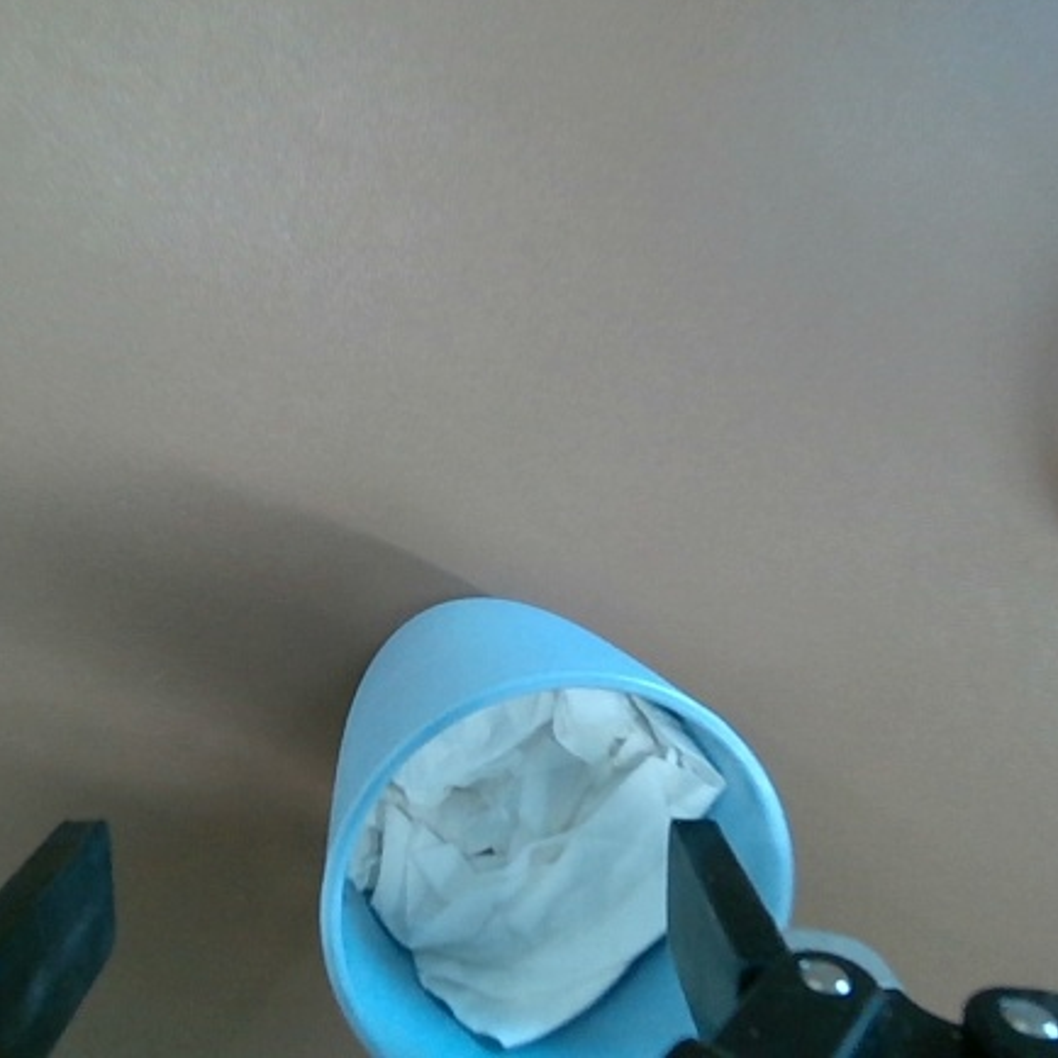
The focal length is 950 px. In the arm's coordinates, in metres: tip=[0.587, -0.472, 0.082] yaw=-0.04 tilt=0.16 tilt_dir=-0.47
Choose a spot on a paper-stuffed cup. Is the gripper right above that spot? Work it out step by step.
Paper-stuffed cup: at (552, 866)
Where the gripper would land: (370, 701)
Gap right in the picture ~ 0.033 m
Gap up in the picture ~ -0.019 m
Picture right, in the arm's axes = (cos(yaw), sin(yaw)) = (cos(-0.04), sin(-0.04)) = (0.999, -0.040)
Picture up, in the arm's axes = (-sin(yaw), cos(yaw)) = (0.040, 0.999)
Move = gap right * picture right + gap up * picture up = 0.033 * (0.999, -0.040) + (-0.019) * (0.040, 0.999) = (0.032, -0.020) m
Goal = tip + move = (0.587, -0.472) + (0.032, -0.020) = (0.619, -0.492) m
Distance to move = sqrt(0.032**2 + (-0.020)**2) = 0.038 m
Lined up (within 0.02 m)? 0.038 >= 0.02, so no
